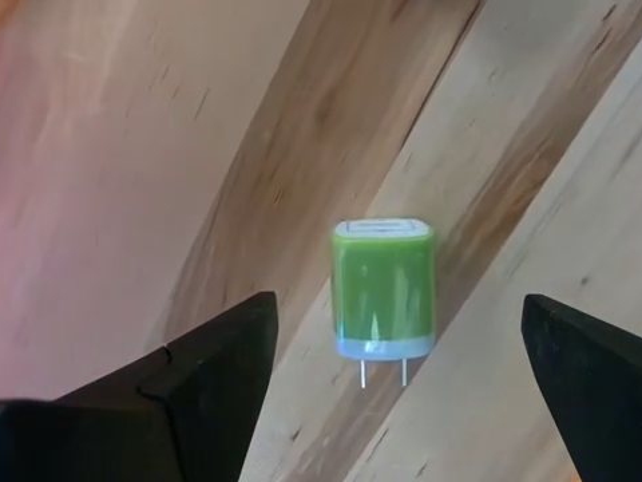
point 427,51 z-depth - 12.4 centimeters
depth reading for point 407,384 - 15.1 centimeters
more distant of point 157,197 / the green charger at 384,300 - point 157,197
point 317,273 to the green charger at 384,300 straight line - 3.6 centimeters
